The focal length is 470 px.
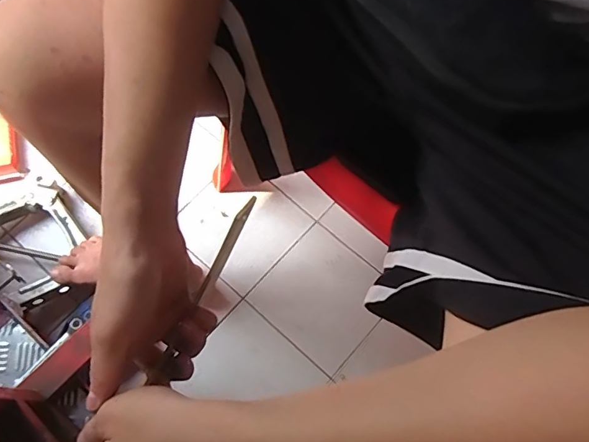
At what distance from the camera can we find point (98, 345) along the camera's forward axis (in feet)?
0.893

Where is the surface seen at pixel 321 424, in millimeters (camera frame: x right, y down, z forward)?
(14, 106, 241)

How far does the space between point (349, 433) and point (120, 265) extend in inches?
6.38

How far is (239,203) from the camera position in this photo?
0.845 meters

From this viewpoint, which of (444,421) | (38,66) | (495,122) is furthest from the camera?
(495,122)

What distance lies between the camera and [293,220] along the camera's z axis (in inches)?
34.13

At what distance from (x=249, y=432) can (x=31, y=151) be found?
0.803 m

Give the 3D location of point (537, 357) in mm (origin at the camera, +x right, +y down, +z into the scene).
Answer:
(122, 69, 245)

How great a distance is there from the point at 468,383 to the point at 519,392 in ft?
0.075

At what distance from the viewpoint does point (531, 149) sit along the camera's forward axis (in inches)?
14.29

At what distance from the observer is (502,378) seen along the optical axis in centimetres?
24.1

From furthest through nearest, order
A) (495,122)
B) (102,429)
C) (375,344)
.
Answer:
(375,344)
(495,122)
(102,429)

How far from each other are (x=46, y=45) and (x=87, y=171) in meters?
0.157

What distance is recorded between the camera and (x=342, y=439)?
0.236 meters

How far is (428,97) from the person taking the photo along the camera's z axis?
0.391 metres

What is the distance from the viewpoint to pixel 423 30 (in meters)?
0.326

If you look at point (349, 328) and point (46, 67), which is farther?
point (349, 328)

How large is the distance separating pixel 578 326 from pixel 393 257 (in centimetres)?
19.8

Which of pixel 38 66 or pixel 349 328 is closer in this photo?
pixel 38 66

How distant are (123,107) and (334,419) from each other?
0.750ft

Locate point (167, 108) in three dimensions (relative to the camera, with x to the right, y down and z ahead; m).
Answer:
(-0.084, -0.073, 0.311)

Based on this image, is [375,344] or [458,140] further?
[375,344]

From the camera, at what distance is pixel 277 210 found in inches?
34.08
